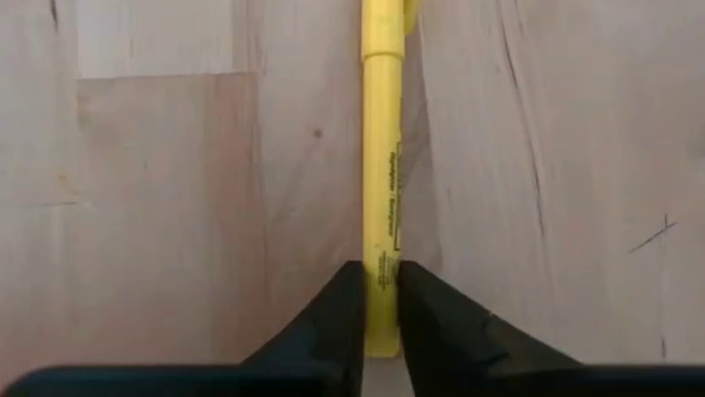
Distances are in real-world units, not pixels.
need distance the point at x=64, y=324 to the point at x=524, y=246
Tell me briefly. Approximately 109 mm.
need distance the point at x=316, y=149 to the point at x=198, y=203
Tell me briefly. Approximately 30 mm.
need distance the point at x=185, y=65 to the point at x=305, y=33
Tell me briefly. Approximately 30 mm.
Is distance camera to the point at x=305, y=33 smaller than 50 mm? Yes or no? no
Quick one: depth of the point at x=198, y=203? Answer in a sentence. I'd say 96 mm.
